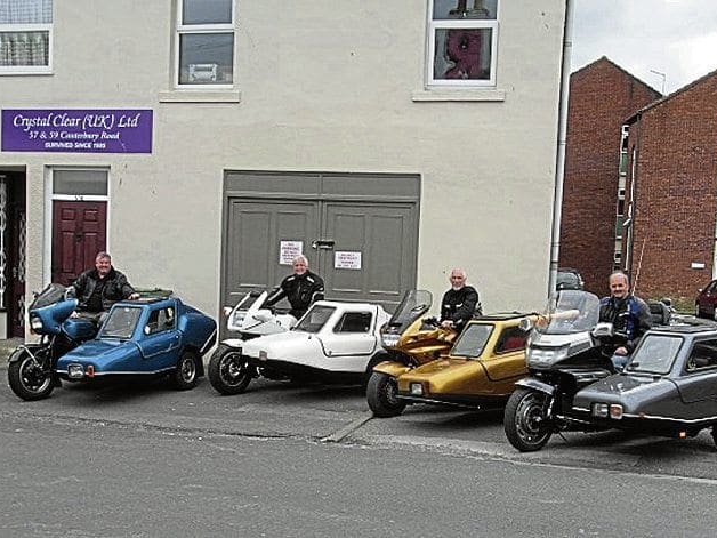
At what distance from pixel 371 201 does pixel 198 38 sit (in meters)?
3.77

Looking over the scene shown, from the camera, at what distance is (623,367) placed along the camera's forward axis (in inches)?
354

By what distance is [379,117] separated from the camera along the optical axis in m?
13.5

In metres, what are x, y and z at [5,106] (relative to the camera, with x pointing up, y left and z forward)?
(2.57, 5.59, 14.98)

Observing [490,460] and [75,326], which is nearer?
[490,460]

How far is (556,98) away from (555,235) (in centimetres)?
189

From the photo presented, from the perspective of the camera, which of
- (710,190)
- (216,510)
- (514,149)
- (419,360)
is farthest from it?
(710,190)

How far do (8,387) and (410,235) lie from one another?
5759mm

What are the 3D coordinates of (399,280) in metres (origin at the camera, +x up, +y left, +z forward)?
(-0.16, -0.59, 13.49)

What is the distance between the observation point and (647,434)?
865cm

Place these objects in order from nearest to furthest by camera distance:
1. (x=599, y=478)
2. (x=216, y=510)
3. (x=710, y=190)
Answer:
1. (x=216, y=510)
2. (x=599, y=478)
3. (x=710, y=190)

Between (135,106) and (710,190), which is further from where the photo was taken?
(710,190)

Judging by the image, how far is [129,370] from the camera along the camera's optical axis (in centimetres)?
1084

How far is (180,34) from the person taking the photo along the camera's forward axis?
569 inches

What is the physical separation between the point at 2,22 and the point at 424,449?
1059 centimetres

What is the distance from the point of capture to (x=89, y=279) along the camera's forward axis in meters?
12.4

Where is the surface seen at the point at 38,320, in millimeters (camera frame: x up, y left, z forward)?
(-609, 3795, 11202)

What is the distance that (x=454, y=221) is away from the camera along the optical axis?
1324 cm

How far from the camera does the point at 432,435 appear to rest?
9.52 m

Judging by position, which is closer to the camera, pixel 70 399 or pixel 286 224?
pixel 70 399

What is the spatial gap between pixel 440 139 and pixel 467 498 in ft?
23.6

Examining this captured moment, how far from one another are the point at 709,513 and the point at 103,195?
10843 mm

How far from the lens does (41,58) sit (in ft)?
49.2
